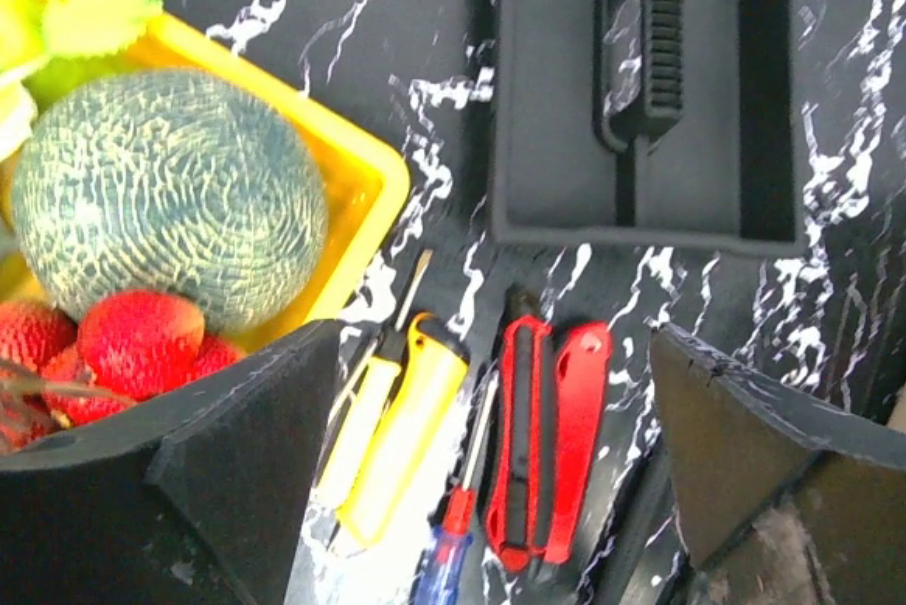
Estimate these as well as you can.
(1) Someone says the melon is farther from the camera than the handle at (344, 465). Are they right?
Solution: no
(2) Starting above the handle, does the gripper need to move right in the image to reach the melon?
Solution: no
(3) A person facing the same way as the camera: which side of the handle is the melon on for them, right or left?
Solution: left
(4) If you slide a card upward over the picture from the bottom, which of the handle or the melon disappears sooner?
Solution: the handle
